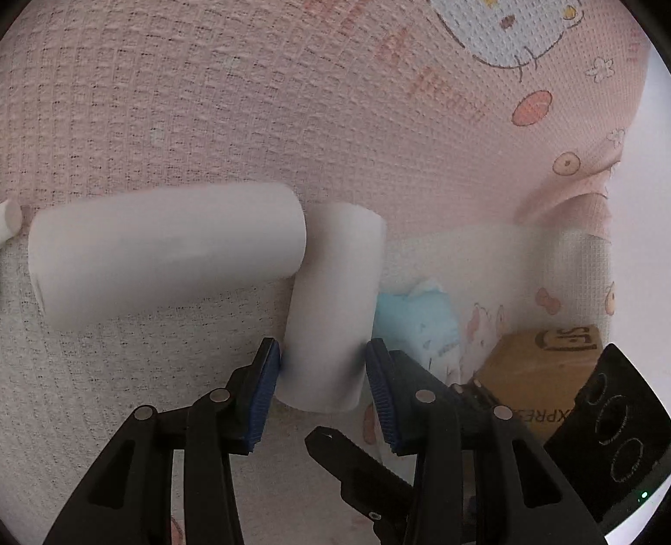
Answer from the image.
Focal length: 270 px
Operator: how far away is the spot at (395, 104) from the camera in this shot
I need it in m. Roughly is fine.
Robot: 0.13m.
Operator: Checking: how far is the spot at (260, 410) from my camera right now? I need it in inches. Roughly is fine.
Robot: 3in.
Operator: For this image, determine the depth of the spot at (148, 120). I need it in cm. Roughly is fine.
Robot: 7cm.
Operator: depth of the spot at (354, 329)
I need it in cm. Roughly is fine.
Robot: 11cm.
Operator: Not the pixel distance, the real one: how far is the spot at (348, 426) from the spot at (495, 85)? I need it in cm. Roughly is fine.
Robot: 27cm.
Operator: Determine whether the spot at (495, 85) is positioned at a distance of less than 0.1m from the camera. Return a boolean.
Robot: False
